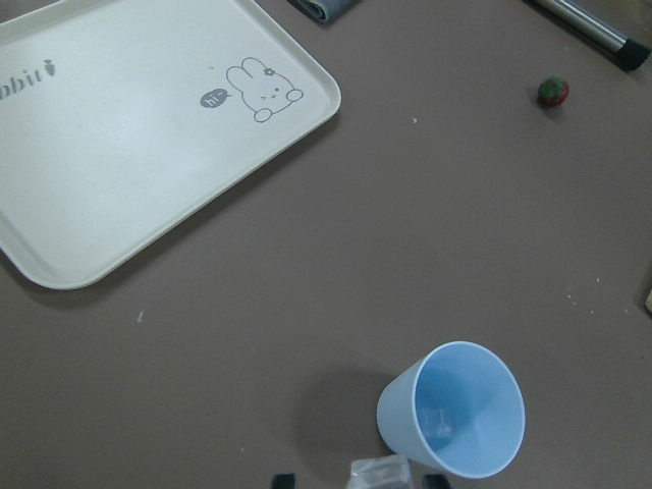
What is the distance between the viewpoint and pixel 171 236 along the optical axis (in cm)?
35.9

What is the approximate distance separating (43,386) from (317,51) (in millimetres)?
379

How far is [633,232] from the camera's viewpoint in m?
0.506

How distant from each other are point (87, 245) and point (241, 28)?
0.261 m

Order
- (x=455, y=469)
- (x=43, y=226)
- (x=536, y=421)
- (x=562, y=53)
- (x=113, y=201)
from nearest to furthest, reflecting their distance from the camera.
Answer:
(x=455, y=469)
(x=43, y=226)
(x=113, y=201)
(x=536, y=421)
(x=562, y=53)

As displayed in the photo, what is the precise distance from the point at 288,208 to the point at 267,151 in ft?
0.185

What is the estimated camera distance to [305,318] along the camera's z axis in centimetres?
36.3

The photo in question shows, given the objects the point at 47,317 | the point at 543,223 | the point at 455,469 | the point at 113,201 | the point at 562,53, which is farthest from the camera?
the point at 562,53

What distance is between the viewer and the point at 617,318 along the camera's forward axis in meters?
0.452

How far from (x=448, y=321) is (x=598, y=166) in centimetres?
28.9

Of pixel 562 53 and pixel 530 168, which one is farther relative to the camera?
pixel 562 53

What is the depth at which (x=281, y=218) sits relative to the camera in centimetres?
39.2

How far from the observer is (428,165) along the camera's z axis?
1.513 ft

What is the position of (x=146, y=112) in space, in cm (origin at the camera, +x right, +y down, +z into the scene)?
(-15.0, -11.2, 39.4)

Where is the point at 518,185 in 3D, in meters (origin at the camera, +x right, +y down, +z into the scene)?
(0.196, -0.063, 0.484)

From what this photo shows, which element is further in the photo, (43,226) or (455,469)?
(43,226)

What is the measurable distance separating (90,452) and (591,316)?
16.80 inches

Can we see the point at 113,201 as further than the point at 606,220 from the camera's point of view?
No

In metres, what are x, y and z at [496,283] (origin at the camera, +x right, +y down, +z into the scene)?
(0.153, 0.033, 0.428)

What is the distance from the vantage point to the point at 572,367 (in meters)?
0.415

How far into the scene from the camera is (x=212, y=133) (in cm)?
40.3

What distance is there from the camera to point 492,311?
1.360 ft

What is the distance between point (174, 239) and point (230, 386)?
0.384 feet
